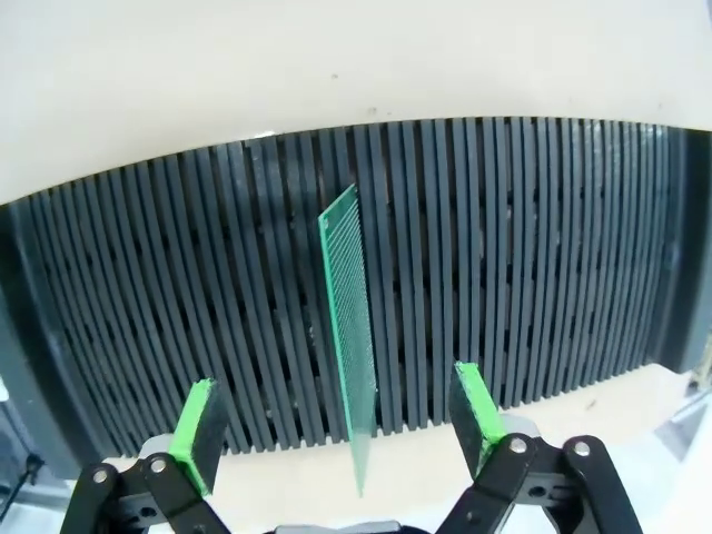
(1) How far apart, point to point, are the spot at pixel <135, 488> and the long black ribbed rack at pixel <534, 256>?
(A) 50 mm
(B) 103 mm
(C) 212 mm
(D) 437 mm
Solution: (C) 212 mm
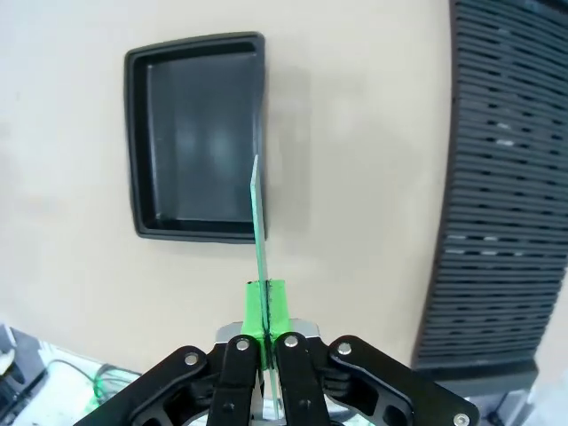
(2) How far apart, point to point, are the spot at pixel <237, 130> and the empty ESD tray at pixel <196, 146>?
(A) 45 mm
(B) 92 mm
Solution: (A) 45 mm
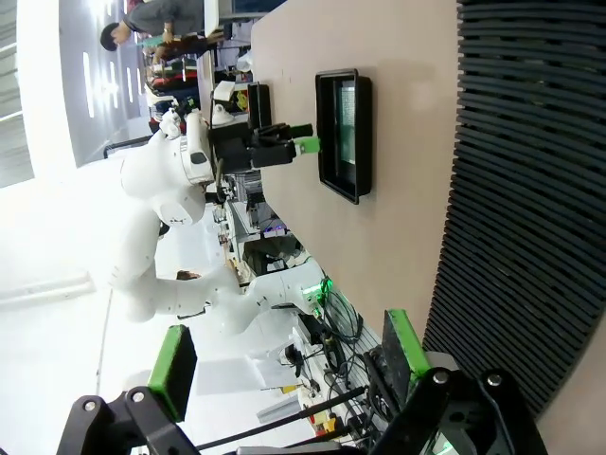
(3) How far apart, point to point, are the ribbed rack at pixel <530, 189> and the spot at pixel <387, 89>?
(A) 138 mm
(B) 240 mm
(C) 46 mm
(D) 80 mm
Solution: (B) 240 mm
